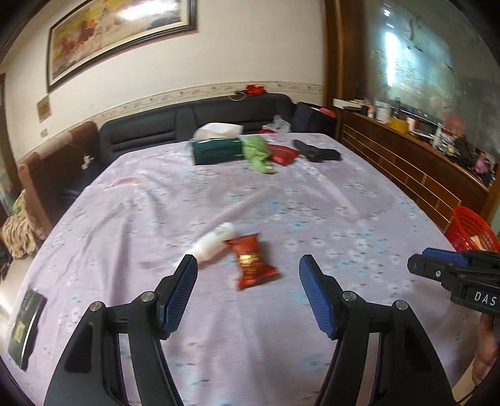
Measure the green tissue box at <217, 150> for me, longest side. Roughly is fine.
About 13 cm.

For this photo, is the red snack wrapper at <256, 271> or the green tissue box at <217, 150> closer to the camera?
The red snack wrapper.

